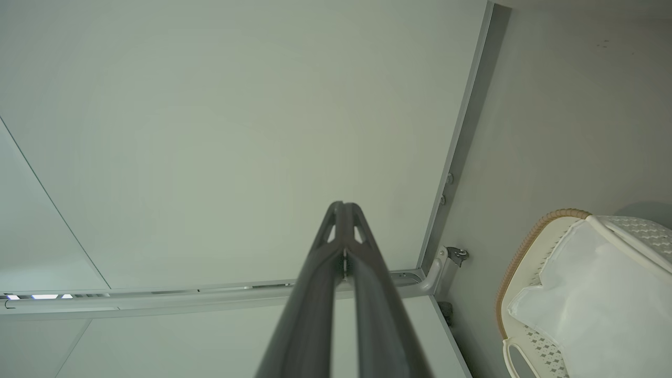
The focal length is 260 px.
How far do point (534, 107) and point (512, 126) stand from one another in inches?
2.79

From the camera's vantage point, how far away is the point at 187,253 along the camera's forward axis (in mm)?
880

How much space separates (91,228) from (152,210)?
21.6 centimetres

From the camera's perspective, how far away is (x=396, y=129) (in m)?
0.720

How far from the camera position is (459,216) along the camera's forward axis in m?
0.857

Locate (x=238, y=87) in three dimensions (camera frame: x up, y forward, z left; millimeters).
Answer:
(247, 628, 237)

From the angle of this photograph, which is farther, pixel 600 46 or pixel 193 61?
pixel 193 61

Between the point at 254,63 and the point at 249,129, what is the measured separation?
0.540 ft

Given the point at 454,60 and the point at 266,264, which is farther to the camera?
the point at 266,264

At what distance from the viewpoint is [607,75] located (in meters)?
0.404

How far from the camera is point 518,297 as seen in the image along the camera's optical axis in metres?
0.464

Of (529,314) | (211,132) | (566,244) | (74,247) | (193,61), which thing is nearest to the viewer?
(566,244)

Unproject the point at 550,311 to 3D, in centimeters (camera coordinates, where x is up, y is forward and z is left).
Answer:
(-21.8, 44.3, -38.3)

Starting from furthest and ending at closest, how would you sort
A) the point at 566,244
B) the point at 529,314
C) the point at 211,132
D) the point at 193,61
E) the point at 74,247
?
the point at 74,247
the point at 211,132
the point at 193,61
the point at 529,314
the point at 566,244

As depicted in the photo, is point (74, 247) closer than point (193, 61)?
No

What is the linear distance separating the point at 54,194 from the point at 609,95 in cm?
131.1

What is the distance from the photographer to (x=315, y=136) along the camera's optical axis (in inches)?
28.07

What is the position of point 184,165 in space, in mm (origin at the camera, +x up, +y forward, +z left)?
(62, 710, 419)

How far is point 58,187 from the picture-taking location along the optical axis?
69.5 centimetres

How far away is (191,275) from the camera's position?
0.938 metres

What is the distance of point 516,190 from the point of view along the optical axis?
612 millimetres

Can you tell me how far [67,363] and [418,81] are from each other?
122.8cm

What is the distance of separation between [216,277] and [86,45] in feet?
2.556
